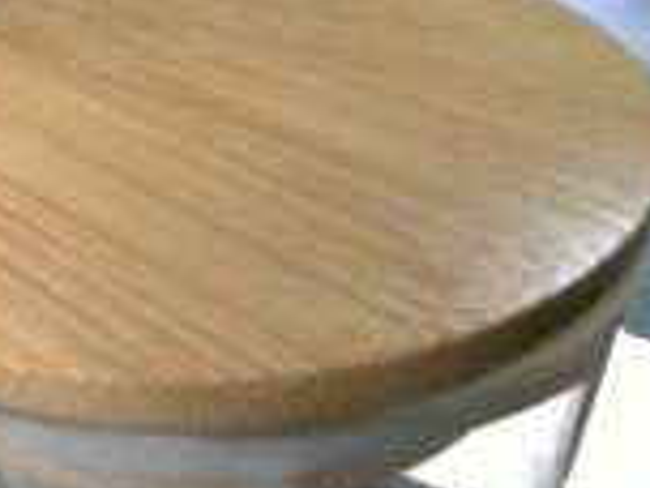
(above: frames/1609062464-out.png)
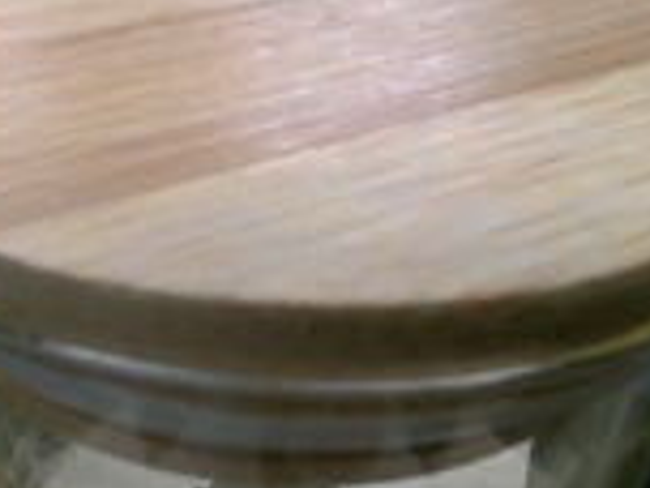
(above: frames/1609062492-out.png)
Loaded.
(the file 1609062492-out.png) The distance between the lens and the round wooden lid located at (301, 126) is 2.0 inches.
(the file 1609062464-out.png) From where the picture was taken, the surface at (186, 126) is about 2.8 inches away.
